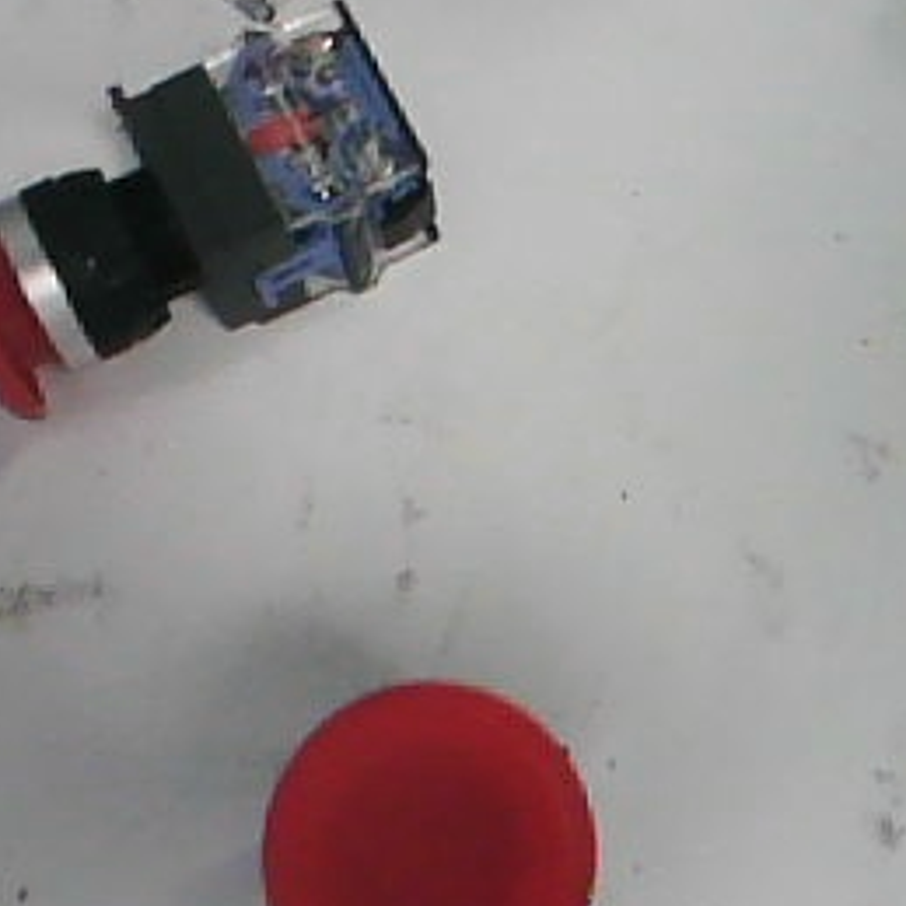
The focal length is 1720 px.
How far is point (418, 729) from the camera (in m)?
0.196
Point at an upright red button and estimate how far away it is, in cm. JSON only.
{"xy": [432, 858], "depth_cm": 19.2}
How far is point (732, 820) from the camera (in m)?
0.289
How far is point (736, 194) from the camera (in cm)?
31.0
